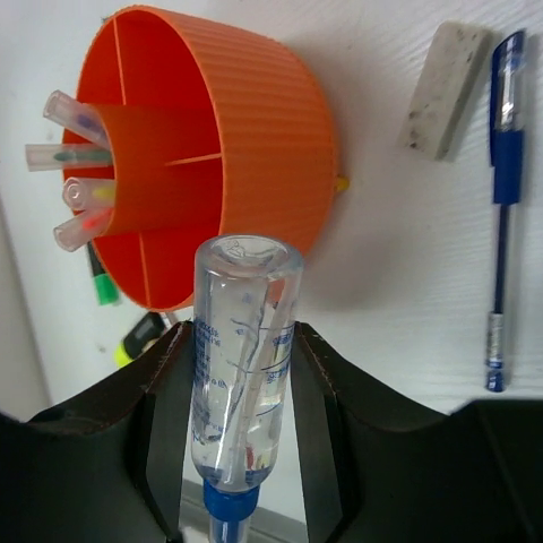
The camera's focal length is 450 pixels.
Operator: What would you say the width of the grey eraser is?
Robot: 0.023 m
Operator: Need the farther of the blue-white marker and the grey eraser from the camera.
Robot: the grey eraser
Operator: What's the z-distance of the orange tub from the camera?
Robot: 0.170 m
Operator: What depth does the camera see the blue pen at?
Robot: 0.186 m
